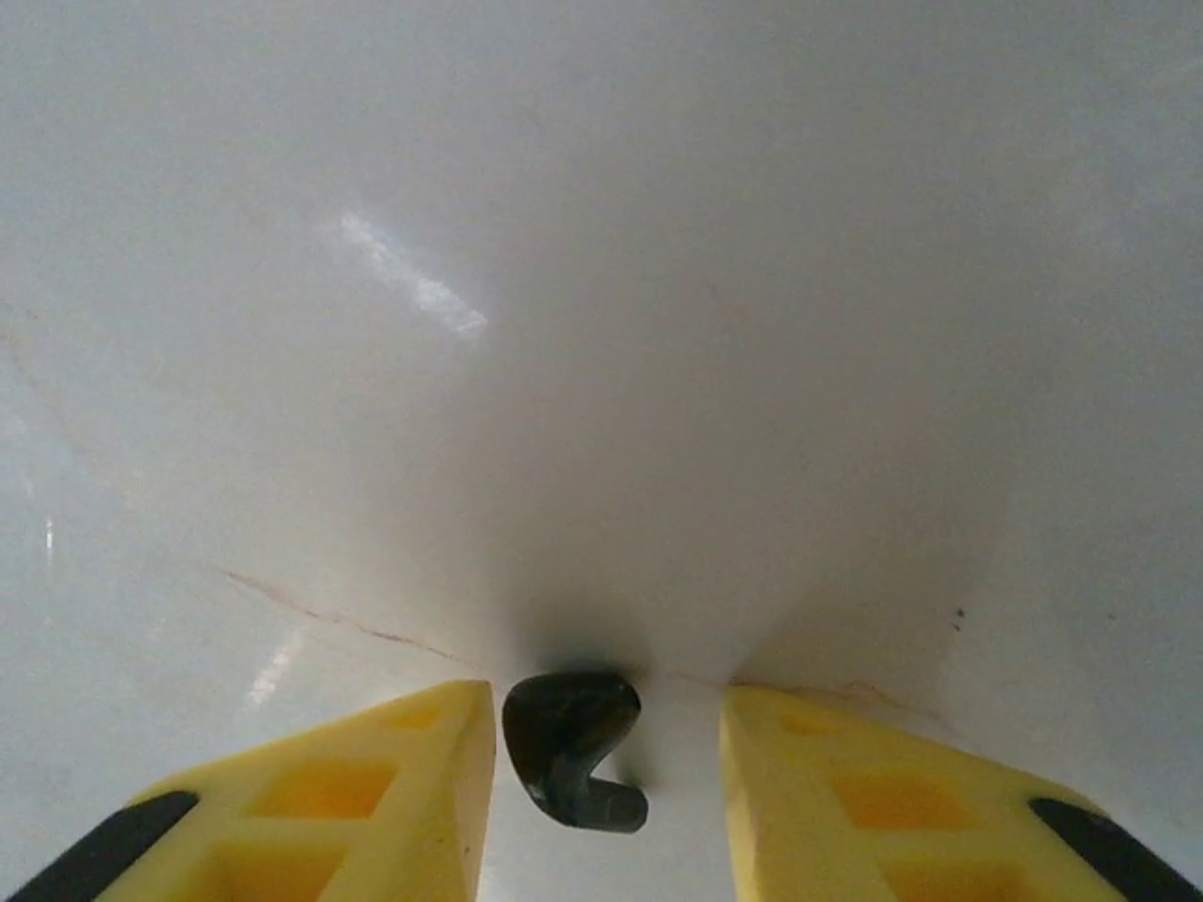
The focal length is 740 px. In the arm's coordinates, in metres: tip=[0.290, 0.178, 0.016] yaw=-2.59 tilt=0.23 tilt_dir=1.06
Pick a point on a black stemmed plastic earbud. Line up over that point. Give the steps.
Black stemmed plastic earbud: at (566, 722)
Going straight down, the gripper lands at: (608, 714)
Offset right in the picture ≈ -0.004 m
Offset up in the picture ≈ 0.006 m
Picture right, in the arm's axes = (cos(yaw), sin(yaw)) = (cos(-2.59), sin(-2.59)) = (-0.852, -0.524)
Picture up, in the arm's axes = (-sin(yaw), cos(yaw)) = (0.524, -0.852)
Move = offset right × picture right + offset up × picture up = -0.004 × (-0.852, -0.524) + 0.006 × (0.524, -0.852) = (0.007, -0.003) m
Goal = tip + move = (0.290, 0.178) + (0.007, -0.003) = (0.297, 0.175) m
Distance to move = √(0.007² + (-0.003)²) = 0.008 m
Lined up before moving (within 0.02 m)? 0.008 < 0.02, so yes
